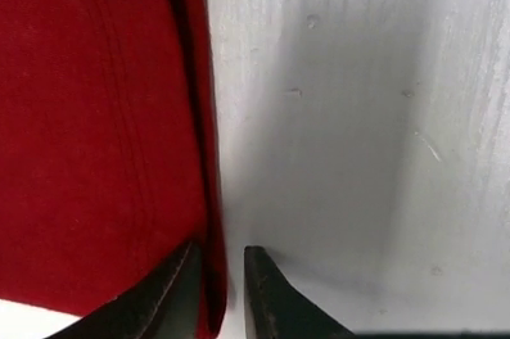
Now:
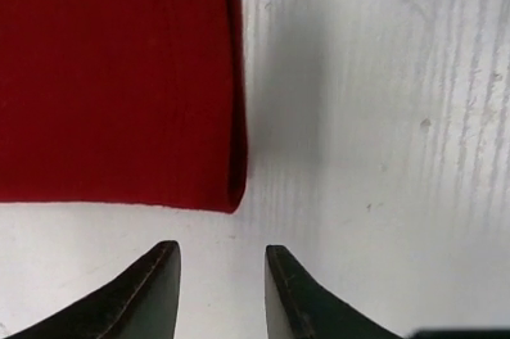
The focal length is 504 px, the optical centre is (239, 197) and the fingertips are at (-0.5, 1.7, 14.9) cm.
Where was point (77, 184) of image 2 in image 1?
[43, 288]
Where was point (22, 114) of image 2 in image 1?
out of view
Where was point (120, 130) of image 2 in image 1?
[84, 238]
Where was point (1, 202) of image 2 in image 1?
out of view
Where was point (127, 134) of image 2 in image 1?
[93, 243]
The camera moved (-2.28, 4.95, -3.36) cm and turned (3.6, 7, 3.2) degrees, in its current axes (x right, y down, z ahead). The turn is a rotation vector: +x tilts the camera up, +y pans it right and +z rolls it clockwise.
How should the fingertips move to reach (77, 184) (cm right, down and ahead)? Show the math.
Same point in image 1: (43, 288)
Lens distortion: small
Without the rotation = (43, 288) rotated by (-3.6, -7, -3.2) degrees = (-29, 341)
Parallax in y = 341 - 184 = 157 px
Pixels from centre = 341 - 197 = 144 px
Depth = (focal length × move down - pixels from centre × move ahead) / parallax = (504 × 4.95 - 144 × (-3.36)) / 157 = (2494.8 - (-483.84)) / 157 = 2978.64 / 157 = 19.0 cm
Right of the camera = (x - centre x) × depth / focal length = (77 - 239) × 19.0 / 504 = -6.1 cm
Down from the camera = (y - centre y) × depth / focal length = (184 - 197) × 19.0 / 504 = -0.5 cm
From the fingertips = (right, down, depth) - fingertips = (-6.1, -0.5, 19.0) - (-0.5, 1.7, 14.9) = (-5.6, -2.2, 4.1) cm
Between the fingers? no
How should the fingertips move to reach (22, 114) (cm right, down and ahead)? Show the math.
Same point in image 1: out of view, so can't triangulate
Estimated depth ≈ 19.0 cm
Right of the camera = (x - centre x) × depth / focal length = (22 - 239) × 19.0 / 504 = -8.2 cm
Down from the camera = (y - centre y) × depth / focal length = (114 - 197) × 19.0 / 504 = -3.1 cm
From the fingertips = (right, down, depth) - fingertips = (-8.2, -3.1, 19.0) - (-0.5, 1.7, 14.9) = (-7.7, -4.8, 4.1) cm
Between the fingers? no
